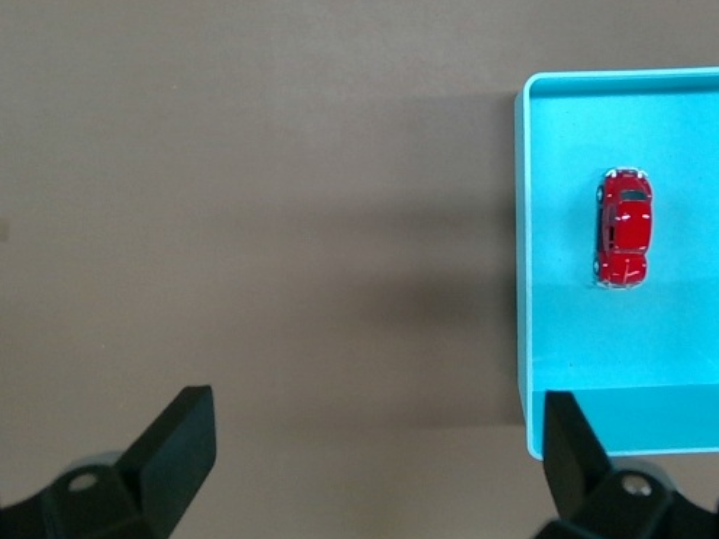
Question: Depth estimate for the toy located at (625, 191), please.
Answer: Approximately 508 mm.

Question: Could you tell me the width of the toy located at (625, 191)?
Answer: Roughly 45 mm.

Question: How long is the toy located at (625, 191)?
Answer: Probably 111 mm.

